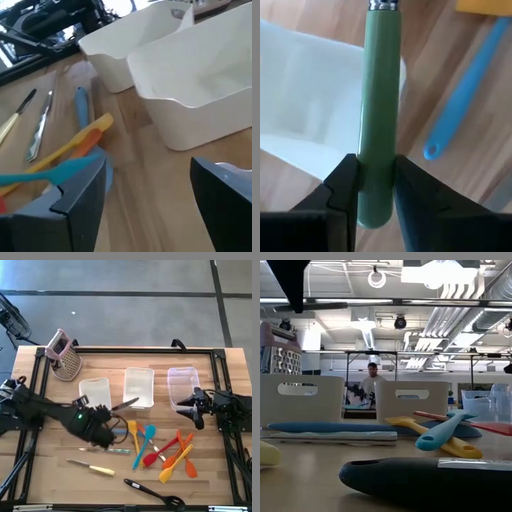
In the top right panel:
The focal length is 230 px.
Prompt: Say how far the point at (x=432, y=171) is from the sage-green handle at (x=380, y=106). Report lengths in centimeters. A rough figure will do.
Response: 20 cm

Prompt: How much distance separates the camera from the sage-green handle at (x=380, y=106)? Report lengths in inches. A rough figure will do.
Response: 4 in

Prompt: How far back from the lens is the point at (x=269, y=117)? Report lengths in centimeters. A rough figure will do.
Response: 30 cm

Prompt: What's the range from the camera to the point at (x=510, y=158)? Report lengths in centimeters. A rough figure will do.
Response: 26 cm

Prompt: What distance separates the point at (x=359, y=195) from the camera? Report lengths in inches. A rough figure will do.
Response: 4 in

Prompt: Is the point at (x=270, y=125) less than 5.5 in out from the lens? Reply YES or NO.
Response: NO

